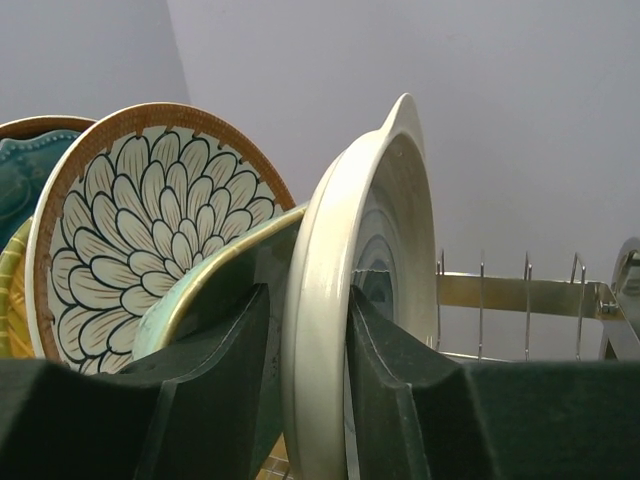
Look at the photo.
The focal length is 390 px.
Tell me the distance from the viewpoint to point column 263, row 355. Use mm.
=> 133 mm
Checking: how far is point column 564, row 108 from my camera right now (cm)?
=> 33.3 cm
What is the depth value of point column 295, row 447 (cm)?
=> 10.7 cm
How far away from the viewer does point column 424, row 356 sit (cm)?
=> 7.9 cm
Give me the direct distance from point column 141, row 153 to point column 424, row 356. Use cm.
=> 19.1 cm
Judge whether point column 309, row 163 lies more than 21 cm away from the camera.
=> Yes
